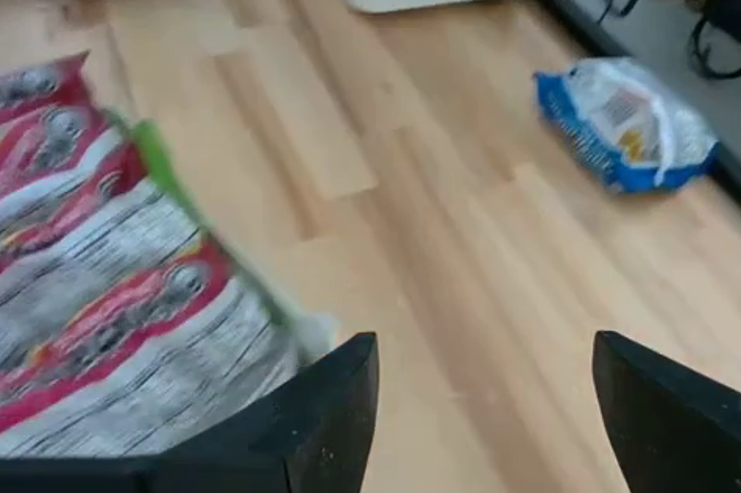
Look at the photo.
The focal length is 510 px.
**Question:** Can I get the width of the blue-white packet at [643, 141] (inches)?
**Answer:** 3.4 inches wide.

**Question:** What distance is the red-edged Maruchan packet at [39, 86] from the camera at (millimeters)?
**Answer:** I'd say 209 millimeters.

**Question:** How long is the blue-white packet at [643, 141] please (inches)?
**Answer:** My estimate is 4.9 inches.

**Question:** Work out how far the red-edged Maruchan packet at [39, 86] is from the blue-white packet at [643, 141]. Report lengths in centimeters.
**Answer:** It comes to 35.3 centimeters.

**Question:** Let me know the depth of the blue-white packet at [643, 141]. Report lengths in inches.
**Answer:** Its depth is about 14.5 inches.

